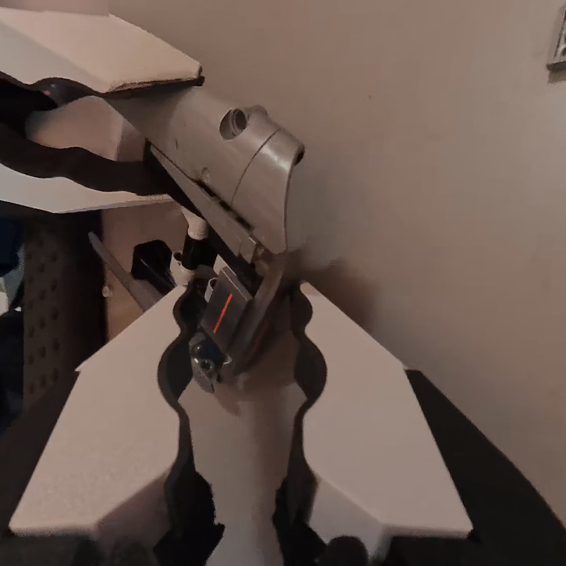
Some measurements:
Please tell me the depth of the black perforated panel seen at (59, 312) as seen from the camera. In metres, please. Approximately 0.264 metres.
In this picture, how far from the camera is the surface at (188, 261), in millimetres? About 150 millimetres.
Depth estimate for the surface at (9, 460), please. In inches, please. It's about 2.6 inches away.
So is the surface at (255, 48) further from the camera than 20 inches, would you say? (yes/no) no
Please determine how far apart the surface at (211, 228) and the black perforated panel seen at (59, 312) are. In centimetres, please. Around 18.1 centimetres, point to point.
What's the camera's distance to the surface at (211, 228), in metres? About 0.141 metres from the camera.
